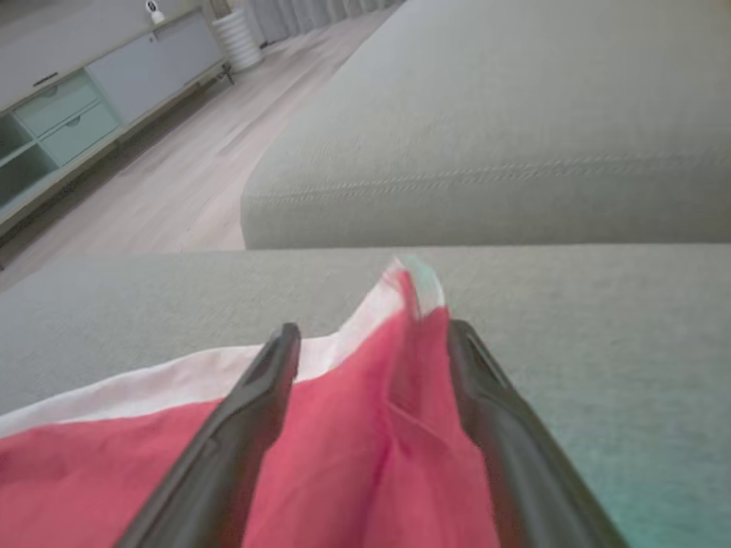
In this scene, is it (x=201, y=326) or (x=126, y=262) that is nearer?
(x=201, y=326)

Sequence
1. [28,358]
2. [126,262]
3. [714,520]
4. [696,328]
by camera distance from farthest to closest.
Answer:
[126,262], [28,358], [696,328], [714,520]

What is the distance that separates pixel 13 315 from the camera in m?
0.332

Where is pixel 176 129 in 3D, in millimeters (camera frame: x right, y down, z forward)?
(-1173, -897, 2382)

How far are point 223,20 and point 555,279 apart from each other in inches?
133.62

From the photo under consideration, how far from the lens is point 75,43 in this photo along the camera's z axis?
214.1 centimetres

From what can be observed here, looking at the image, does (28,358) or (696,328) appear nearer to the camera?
(696,328)

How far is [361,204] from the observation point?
0.376 m

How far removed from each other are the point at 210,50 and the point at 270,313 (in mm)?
3051

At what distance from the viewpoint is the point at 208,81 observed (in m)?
2.791

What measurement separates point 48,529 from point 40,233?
88.20 inches

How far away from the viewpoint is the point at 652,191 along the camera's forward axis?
0.895 ft

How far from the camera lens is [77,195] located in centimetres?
204.2

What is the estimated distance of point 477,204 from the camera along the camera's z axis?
1.071 ft

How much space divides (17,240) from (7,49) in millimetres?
967

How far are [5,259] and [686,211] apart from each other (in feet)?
7.873

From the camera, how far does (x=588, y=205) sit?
291mm

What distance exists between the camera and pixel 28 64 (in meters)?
1.940

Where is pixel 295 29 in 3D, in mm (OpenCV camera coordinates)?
(-636, -2209, 3525)

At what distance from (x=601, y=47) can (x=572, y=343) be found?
366mm

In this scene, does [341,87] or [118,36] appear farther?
[118,36]

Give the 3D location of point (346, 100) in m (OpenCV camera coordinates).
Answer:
(-0.023, -0.213, 0.476)

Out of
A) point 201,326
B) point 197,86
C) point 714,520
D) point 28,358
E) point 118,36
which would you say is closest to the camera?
point 714,520
